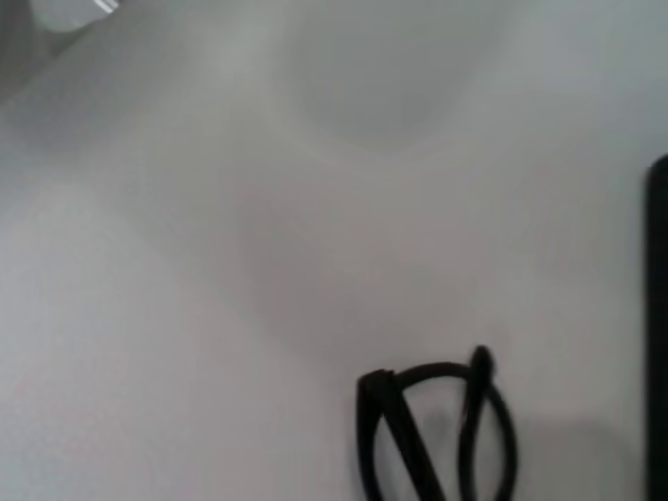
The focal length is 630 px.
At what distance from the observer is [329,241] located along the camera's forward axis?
0.229m

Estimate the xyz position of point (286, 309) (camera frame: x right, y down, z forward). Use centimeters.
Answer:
(-1.9, 2.0, 22.1)

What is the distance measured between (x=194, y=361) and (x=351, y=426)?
0.057m

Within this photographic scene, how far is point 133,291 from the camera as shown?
20.8cm

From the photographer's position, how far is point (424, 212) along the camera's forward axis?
23.9 centimetres

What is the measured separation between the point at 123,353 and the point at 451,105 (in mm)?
150

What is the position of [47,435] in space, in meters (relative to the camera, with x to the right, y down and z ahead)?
(-0.089, 0.056, 0.194)

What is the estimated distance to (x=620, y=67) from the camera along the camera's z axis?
264mm

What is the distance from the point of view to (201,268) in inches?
8.49

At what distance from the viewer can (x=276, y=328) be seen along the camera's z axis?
8.65 inches

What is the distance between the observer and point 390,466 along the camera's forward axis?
0.707 ft

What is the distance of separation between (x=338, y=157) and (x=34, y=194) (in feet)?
0.339

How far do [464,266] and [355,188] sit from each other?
0.051 metres

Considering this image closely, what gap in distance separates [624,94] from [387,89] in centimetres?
10.1

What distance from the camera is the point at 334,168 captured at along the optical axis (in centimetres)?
23.4

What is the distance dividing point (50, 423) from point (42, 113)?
99 millimetres

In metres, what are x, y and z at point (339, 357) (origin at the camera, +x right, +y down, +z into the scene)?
(0.000, 0.037, 0.221)

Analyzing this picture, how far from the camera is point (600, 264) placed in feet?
0.824
